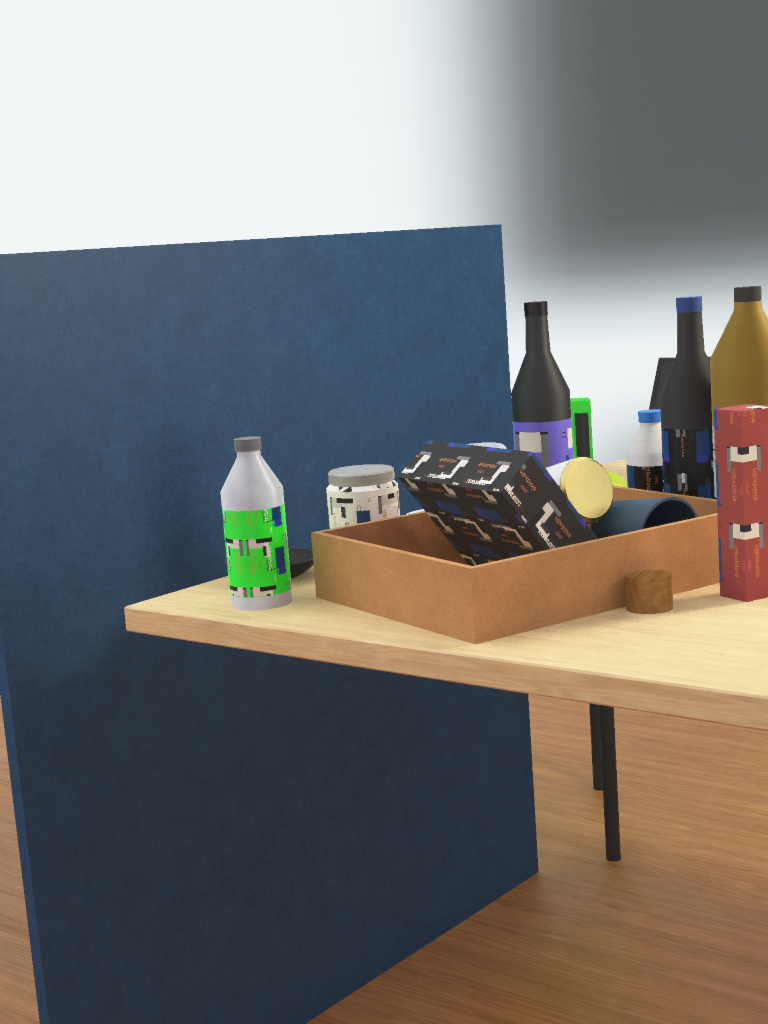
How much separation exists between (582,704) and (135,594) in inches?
80.41

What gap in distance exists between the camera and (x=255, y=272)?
2.187 m

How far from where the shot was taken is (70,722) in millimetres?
1967

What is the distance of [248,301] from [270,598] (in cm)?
65.5

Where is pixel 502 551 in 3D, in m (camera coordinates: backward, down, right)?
(-1.662, 0.044, 0.131)

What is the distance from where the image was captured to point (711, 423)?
1.756 m

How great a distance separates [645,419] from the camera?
6.116 ft

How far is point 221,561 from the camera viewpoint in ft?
7.104

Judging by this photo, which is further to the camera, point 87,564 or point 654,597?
point 87,564

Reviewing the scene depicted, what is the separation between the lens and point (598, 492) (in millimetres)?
1678

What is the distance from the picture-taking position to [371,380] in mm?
2403

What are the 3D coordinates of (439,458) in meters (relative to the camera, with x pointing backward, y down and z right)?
(-1.670, -0.059, 0.061)

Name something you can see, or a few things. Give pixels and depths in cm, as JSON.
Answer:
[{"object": "cylinder", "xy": [649, 591], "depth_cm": 152.1}, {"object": "bottle", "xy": [255, 532], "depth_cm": 165.0}]

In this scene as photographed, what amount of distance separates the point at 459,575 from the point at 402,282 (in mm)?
1079

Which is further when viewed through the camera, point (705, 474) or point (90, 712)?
point (90, 712)

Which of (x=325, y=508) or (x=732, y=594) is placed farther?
(x=325, y=508)

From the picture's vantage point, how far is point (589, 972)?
8.071 feet

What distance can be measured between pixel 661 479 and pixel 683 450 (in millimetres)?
99
